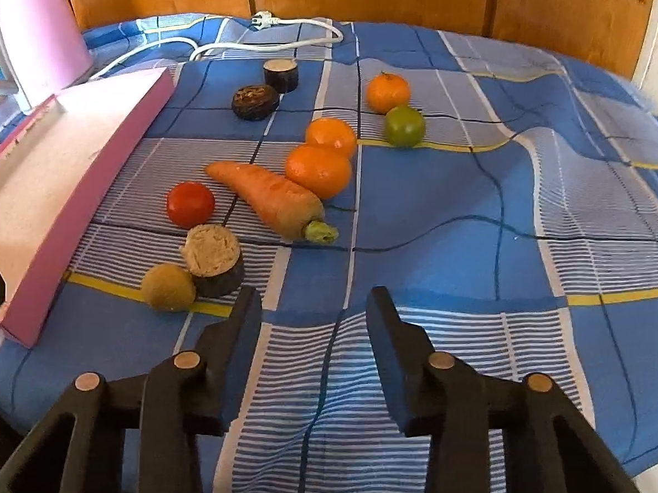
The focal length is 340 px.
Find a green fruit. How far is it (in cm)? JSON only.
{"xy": [404, 123], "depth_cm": 24.6}
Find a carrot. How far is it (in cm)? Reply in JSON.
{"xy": [281, 203], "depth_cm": 18.4}
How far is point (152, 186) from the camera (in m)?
0.237
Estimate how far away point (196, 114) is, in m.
0.312
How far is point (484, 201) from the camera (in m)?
0.178
